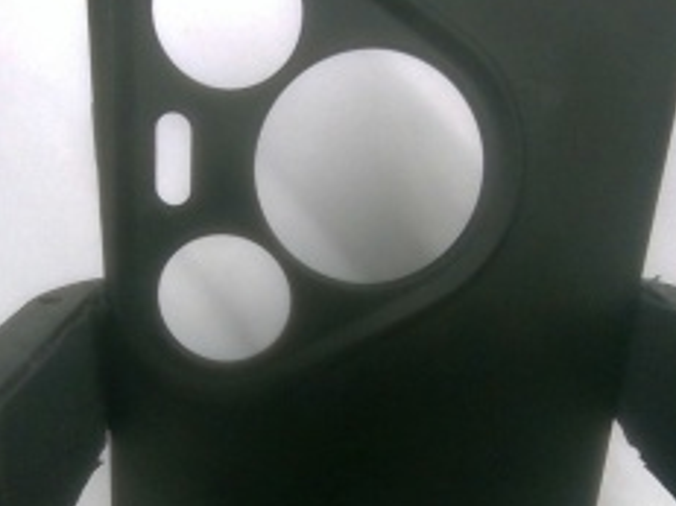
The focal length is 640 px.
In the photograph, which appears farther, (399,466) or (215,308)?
(215,308)

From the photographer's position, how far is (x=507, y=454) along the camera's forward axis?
0.09m

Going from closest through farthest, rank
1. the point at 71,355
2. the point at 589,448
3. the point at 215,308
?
the point at 71,355 < the point at 589,448 < the point at 215,308

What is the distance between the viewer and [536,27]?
0.258ft

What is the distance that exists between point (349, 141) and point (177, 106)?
0.08m

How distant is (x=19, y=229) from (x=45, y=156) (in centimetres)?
1.9

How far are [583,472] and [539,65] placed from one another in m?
0.06

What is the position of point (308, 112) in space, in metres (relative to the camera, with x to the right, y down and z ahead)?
(-0.007, -0.033, 0.151)

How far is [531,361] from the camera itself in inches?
3.25

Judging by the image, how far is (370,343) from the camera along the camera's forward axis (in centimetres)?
8.0

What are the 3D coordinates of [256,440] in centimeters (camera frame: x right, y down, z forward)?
(-1.1, 2.4, 8.1)

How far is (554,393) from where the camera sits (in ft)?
0.28

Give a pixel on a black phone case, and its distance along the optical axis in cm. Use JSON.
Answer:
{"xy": [393, 486], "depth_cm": 8.5}

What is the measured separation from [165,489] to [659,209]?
124 millimetres

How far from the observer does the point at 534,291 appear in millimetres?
81

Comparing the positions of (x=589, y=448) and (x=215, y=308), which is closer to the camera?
(x=589, y=448)

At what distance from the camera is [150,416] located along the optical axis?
0.261 feet

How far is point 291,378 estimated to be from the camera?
80 millimetres
